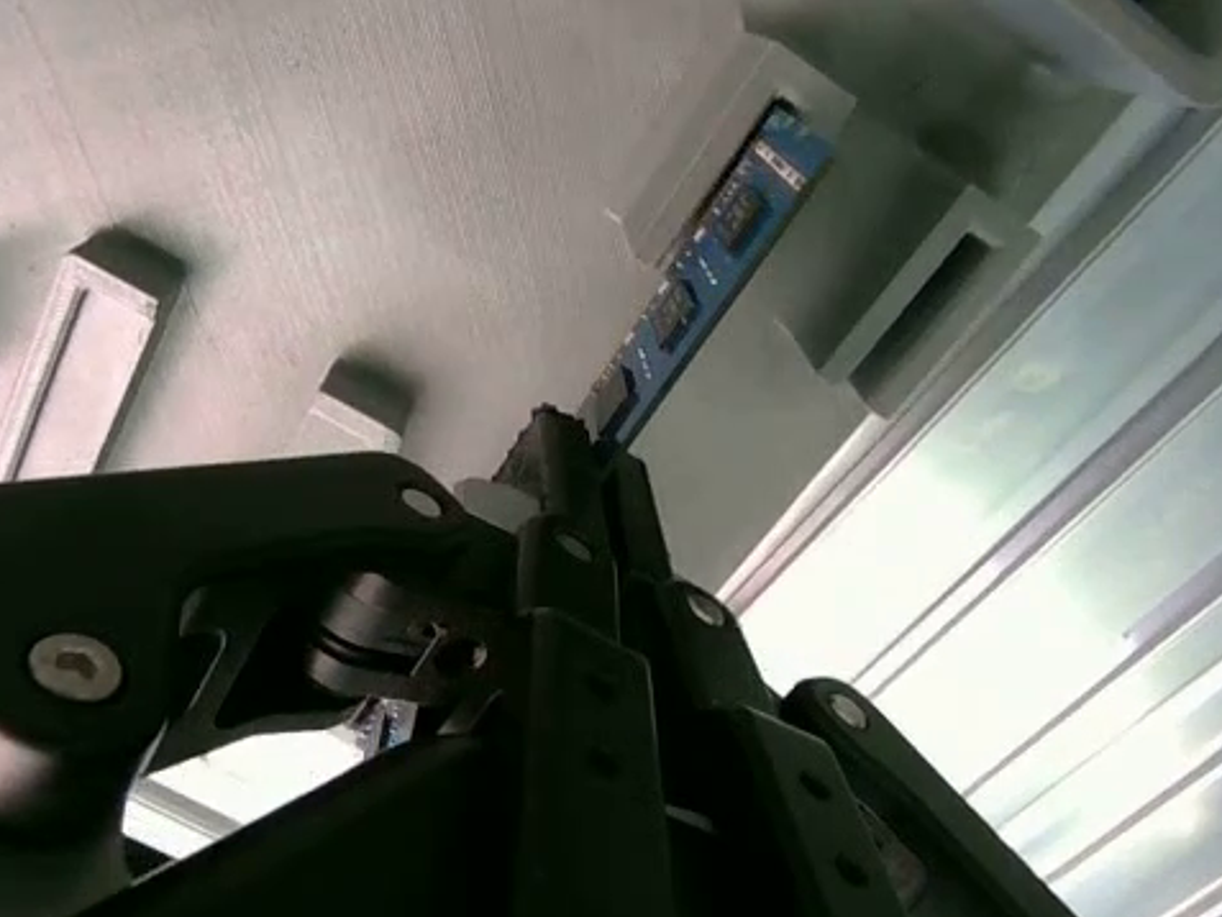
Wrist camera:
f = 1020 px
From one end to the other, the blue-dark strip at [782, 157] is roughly 5.4 cm.
